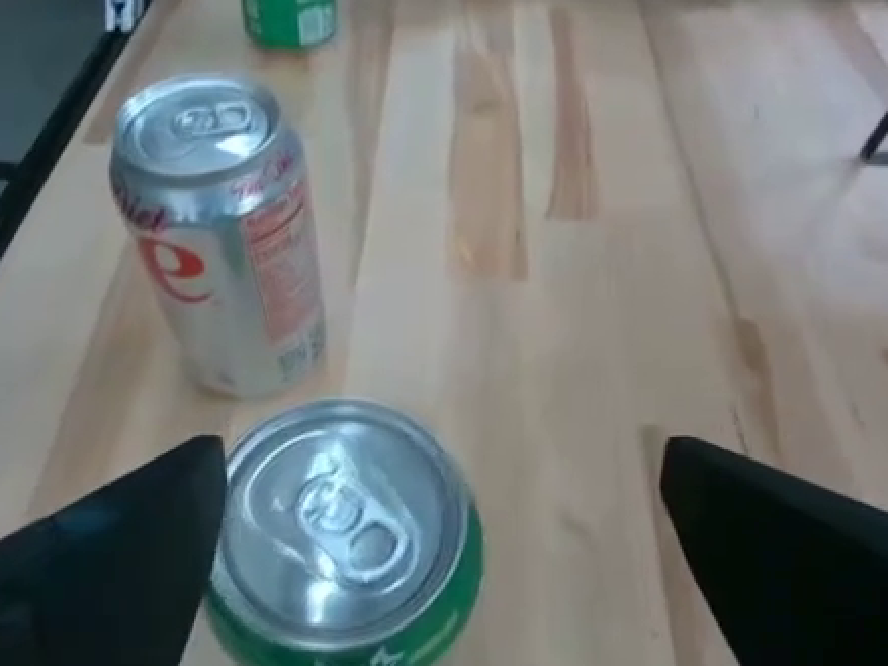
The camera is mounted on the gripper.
To be level with the green canned beverage at (342, 545), the gripper must still advance 18 mm.
With the gripper as reference, the green canned beverage at (342, 545) sits to the left.
In the camera picture, the vertical way to aim at the green canned beverage at (342, 545) is down.
